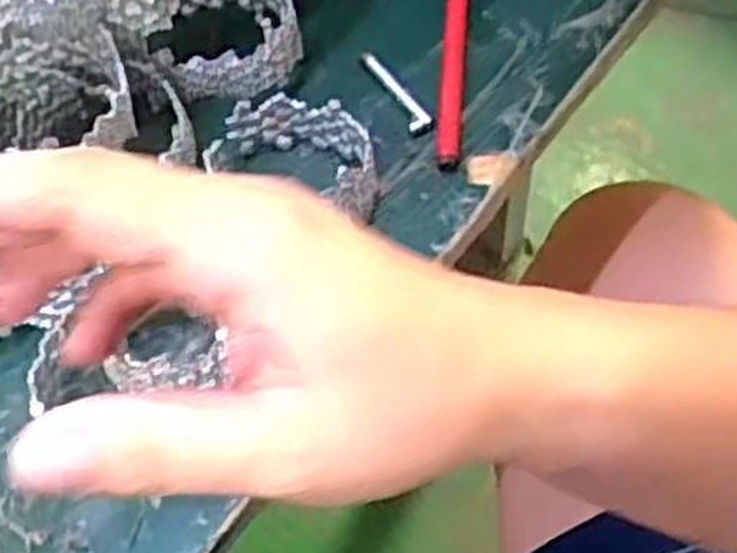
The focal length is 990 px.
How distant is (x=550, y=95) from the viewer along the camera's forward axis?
0.384 meters

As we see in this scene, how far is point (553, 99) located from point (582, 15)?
1.65 inches

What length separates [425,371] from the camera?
8.17 inches

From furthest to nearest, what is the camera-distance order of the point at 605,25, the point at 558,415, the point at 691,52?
the point at 691,52 → the point at 605,25 → the point at 558,415

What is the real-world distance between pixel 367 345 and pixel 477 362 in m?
0.025

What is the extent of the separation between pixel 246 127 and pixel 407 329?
0.598 feet

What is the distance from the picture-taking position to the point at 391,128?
381 mm

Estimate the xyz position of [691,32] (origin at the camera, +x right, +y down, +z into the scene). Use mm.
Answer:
(388, -293, 1171)

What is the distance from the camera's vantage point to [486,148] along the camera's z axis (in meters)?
0.375

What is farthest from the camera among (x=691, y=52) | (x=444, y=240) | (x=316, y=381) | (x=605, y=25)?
(x=691, y=52)

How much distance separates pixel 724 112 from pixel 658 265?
30.27 inches

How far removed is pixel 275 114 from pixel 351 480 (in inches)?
7.74

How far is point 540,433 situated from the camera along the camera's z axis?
227mm

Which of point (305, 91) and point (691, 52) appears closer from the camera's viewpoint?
point (305, 91)

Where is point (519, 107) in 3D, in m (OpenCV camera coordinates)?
(0.058, -0.066, 0.382)

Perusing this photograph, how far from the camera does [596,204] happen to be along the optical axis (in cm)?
55.2

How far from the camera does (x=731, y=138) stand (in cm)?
119.0

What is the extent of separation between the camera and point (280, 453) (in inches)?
7.86

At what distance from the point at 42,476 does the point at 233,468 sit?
0.037 meters

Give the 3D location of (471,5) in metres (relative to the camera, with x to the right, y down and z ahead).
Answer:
(0.043, -0.112, 0.405)

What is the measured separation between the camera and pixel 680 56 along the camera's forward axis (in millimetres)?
1178

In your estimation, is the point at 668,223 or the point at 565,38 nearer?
the point at 565,38

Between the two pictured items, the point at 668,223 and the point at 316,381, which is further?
the point at 668,223
